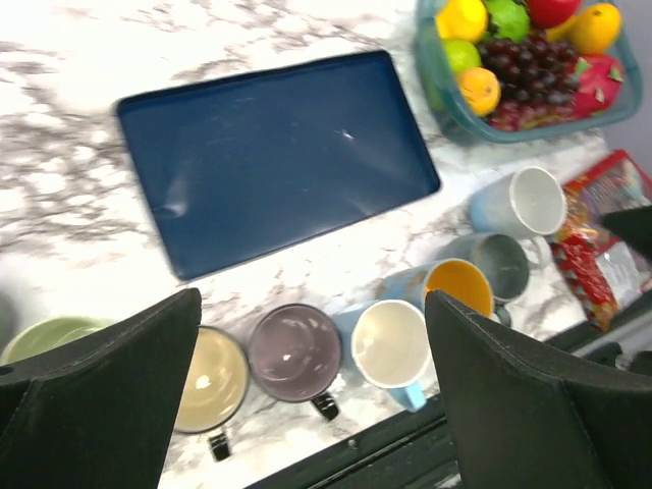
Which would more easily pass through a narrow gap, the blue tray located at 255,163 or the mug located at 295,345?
the mug

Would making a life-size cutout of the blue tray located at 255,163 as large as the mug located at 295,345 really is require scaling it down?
yes

